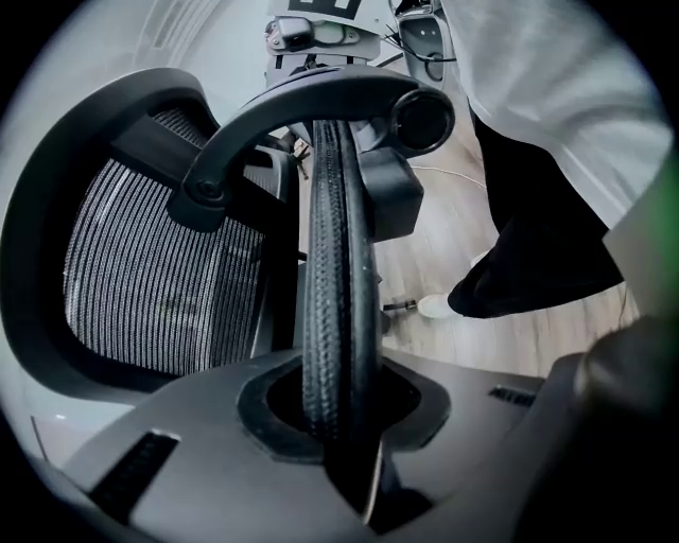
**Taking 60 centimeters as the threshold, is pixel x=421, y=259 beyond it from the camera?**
yes

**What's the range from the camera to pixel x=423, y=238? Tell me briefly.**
Looks like 81.5 centimeters.

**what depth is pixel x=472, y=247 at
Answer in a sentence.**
Its depth is about 64.5 centimeters.

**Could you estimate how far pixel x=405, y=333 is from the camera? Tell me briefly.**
Roughly 75.8 centimeters from the viewpoint.

